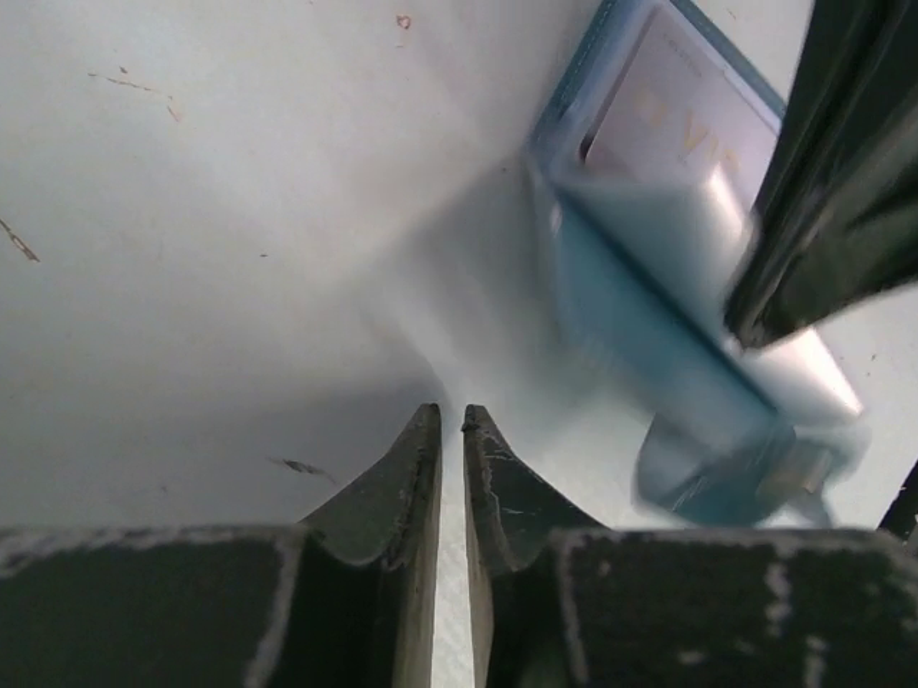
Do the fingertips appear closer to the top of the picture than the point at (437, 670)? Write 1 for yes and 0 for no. 1
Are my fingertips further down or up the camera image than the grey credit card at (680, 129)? down
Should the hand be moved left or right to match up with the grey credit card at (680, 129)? right
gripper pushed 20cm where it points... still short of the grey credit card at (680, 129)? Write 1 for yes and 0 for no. 0
